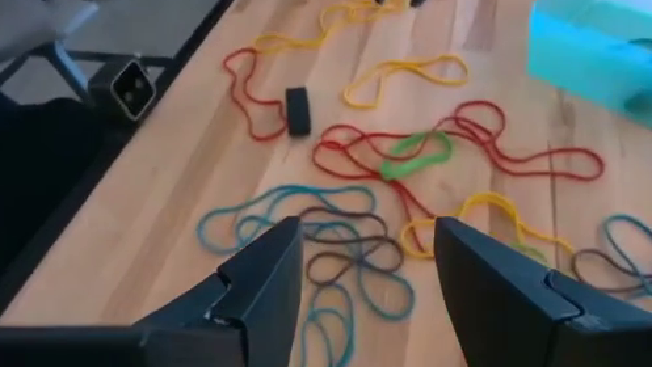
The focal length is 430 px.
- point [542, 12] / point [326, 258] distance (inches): 10.4
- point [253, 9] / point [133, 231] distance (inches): 12.4
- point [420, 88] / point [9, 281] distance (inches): 14.4
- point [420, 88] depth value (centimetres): 39.4
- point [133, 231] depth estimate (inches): 13.1
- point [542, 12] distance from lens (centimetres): 33.7
